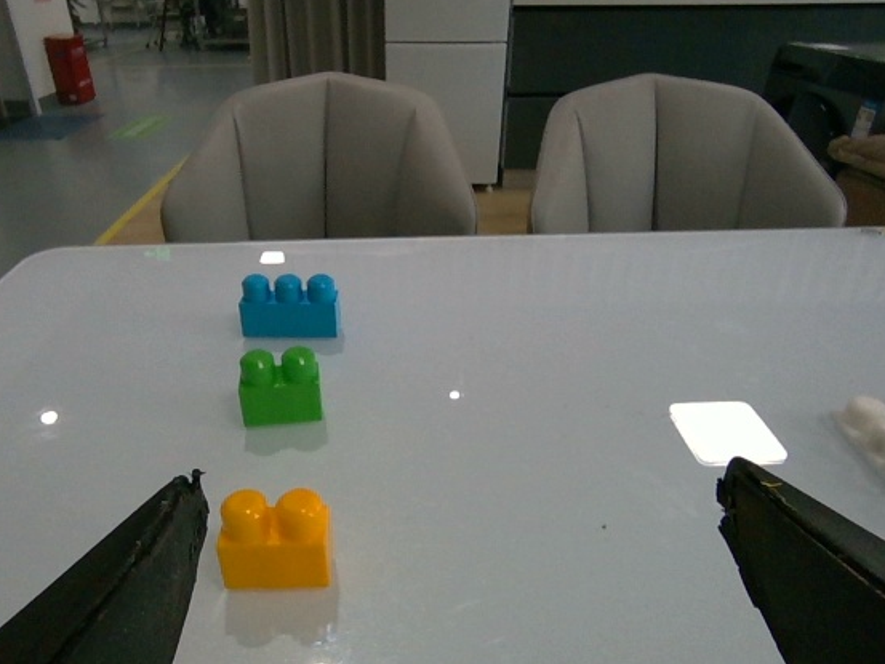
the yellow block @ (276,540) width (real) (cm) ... 6.5
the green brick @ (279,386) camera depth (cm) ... 49.9
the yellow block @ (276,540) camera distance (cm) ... 36.6
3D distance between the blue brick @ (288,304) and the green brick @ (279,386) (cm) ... 14.0
